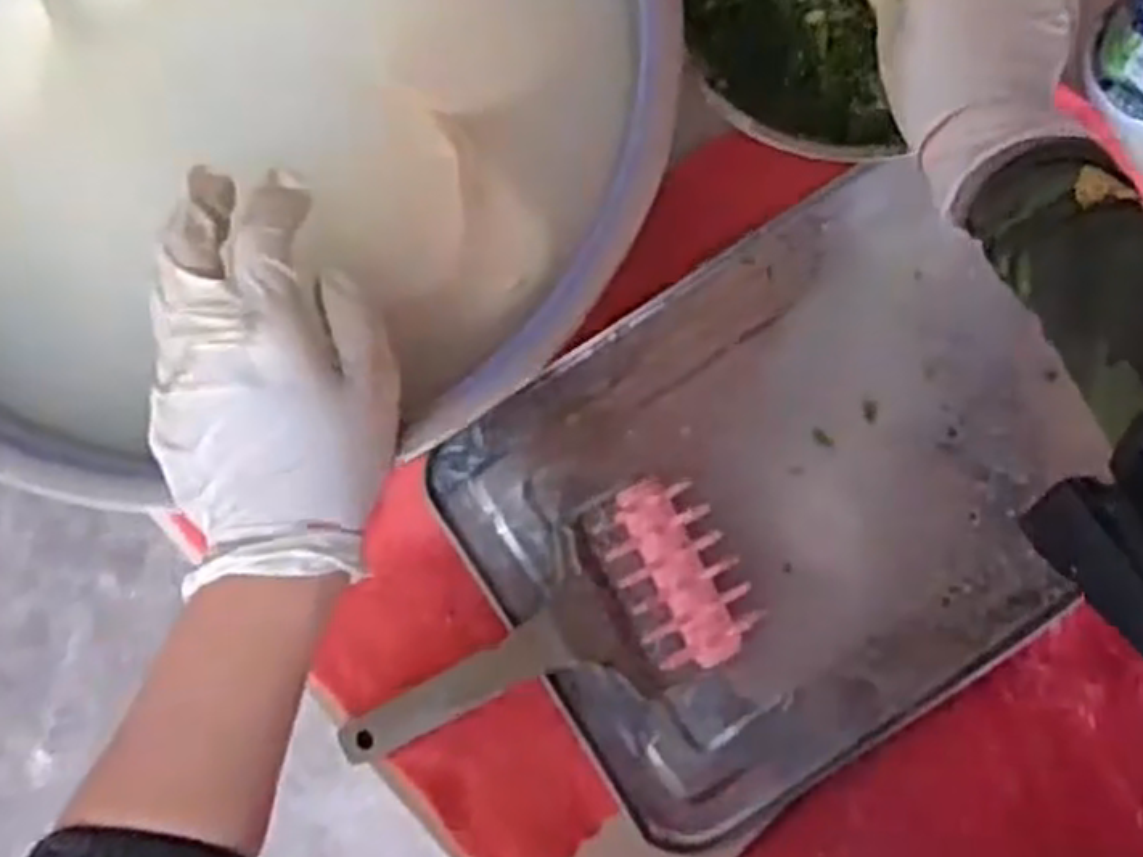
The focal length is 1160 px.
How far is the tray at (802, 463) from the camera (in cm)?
55.7
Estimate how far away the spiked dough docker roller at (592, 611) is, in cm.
52.9
